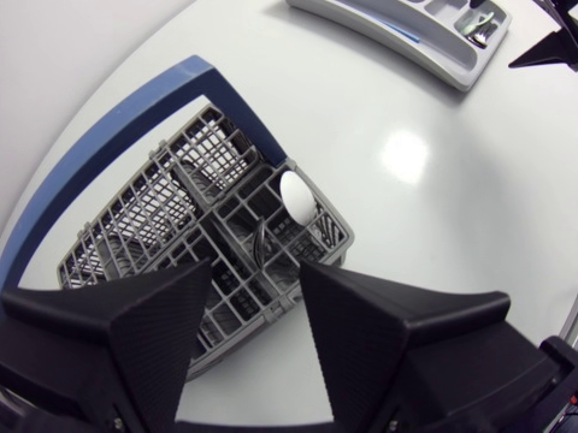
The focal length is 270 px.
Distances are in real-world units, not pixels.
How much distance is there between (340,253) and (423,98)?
0.258 m

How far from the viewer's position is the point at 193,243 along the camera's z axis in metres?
0.162

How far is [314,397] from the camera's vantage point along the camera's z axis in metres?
0.228

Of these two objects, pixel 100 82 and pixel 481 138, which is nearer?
pixel 481 138

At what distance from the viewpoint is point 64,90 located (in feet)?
1.275

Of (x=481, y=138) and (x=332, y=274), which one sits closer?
(x=332, y=274)

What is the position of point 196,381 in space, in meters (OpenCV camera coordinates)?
(-0.096, 0.187, 0.252)

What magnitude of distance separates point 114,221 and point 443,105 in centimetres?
37.1

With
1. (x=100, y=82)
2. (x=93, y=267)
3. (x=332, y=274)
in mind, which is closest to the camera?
(x=332, y=274)

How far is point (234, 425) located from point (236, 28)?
1.915ft

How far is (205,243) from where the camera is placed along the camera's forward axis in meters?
0.164

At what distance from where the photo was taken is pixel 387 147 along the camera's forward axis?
0.281 meters

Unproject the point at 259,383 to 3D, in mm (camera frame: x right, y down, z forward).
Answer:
(-25, 172, 242)

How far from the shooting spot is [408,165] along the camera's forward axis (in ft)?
0.890

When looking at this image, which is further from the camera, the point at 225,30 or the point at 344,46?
the point at 225,30

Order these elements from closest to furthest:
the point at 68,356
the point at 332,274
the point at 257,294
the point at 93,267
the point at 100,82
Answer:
the point at 68,356 < the point at 332,274 < the point at 257,294 < the point at 93,267 < the point at 100,82

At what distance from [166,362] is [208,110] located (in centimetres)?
17.9

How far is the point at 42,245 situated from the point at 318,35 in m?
0.614

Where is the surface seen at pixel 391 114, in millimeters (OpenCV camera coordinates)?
(124, -116, 290)

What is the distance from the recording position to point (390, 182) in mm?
271

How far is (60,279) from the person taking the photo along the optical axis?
18.0 centimetres

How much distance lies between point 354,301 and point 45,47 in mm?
633

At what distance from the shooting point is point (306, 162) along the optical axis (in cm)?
29.5
